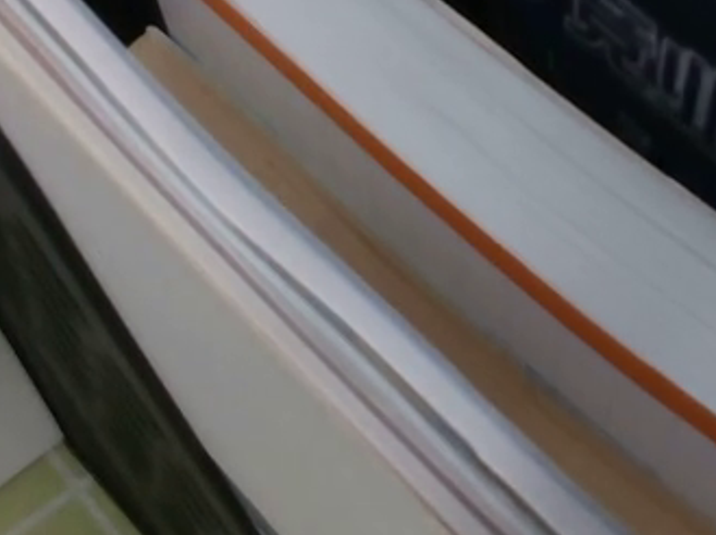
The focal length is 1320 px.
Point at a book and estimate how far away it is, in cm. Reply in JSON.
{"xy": [697, 346], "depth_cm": 15.8}
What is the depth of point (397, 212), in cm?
18.0
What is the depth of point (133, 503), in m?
0.39
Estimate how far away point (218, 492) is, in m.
0.24
